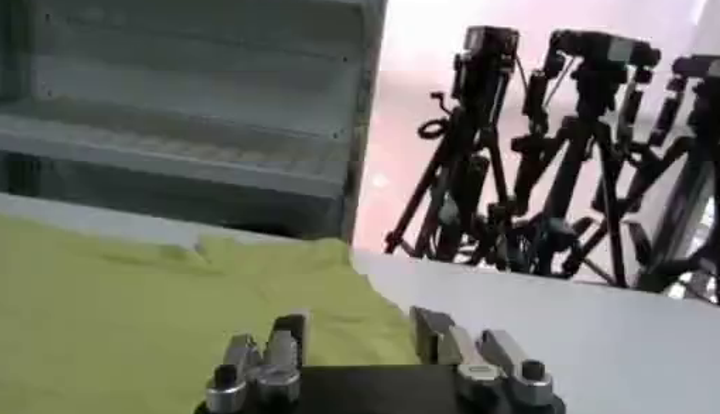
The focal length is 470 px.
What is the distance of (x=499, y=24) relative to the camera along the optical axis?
1331mm

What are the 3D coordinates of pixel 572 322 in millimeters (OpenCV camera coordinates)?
(190, 103, 414)

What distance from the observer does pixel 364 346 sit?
33.7 cm

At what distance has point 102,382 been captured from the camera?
26.7 cm

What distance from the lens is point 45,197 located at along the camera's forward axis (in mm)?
1314

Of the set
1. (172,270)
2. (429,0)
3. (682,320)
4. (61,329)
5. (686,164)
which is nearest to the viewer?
(61,329)

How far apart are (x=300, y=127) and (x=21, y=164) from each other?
0.775m

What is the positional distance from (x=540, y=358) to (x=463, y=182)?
612 millimetres

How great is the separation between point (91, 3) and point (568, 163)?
1234mm

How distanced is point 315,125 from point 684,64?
2.956 feet

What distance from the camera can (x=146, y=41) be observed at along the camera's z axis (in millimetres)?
1214

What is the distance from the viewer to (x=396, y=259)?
0.490m

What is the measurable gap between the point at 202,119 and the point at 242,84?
5.74 inches

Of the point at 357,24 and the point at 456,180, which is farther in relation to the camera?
the point at 357,24

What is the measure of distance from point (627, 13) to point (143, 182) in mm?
1454

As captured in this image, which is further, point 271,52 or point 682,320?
point 271,52

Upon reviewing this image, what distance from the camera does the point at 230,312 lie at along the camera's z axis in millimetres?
352

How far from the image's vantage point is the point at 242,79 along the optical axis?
123.2 cm

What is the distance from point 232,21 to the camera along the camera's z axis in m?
1.191

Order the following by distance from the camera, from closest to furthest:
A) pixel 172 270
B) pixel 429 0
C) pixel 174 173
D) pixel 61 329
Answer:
1. pixel 61 329
2. pixel 172 270
3. pixel 174 173
4. pixel 429 0

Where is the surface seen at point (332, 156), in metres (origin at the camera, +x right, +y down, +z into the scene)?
(-0.066, -0.119, 1.111)

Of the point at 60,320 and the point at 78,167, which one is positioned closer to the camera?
the point at 60,320

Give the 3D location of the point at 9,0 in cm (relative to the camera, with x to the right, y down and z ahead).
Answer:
(-88.0, -51.5, 116.8)
